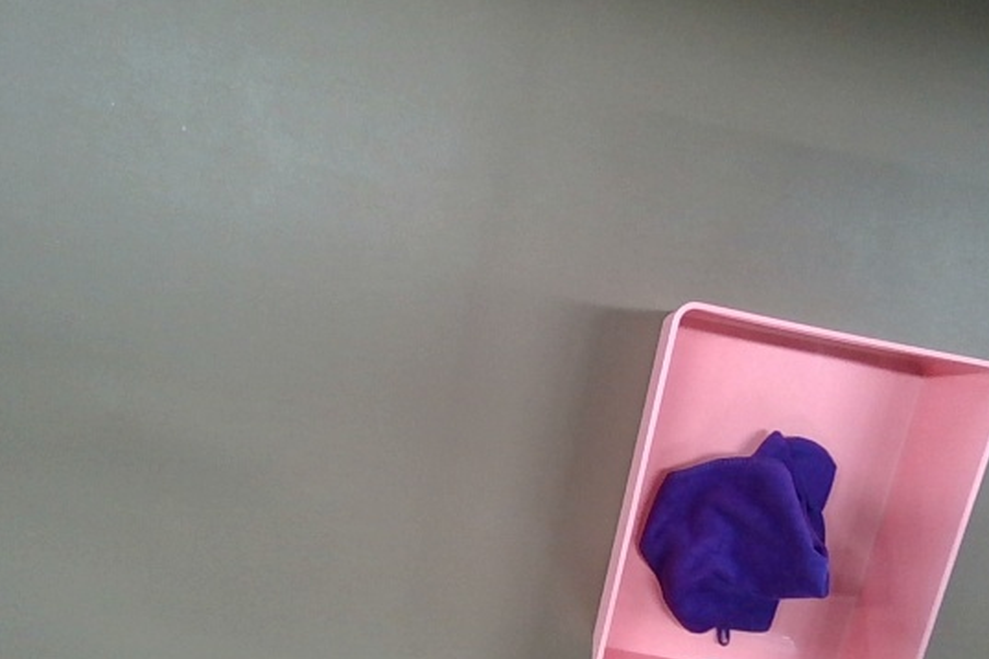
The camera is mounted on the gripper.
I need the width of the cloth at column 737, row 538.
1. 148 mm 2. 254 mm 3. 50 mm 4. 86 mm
1
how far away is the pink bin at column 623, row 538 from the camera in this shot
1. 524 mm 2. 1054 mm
1
